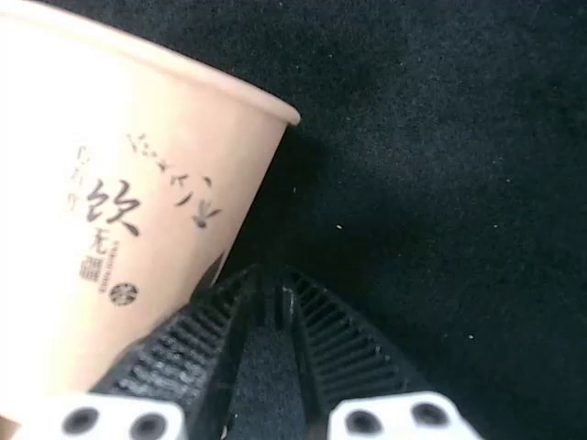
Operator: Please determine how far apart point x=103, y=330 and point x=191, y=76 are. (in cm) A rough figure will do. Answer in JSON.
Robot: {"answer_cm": 6}
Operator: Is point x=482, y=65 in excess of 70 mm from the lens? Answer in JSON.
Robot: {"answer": true}
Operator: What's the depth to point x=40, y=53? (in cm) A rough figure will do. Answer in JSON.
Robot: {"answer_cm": 8}
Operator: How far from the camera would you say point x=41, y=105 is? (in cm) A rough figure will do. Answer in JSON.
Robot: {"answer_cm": 8}
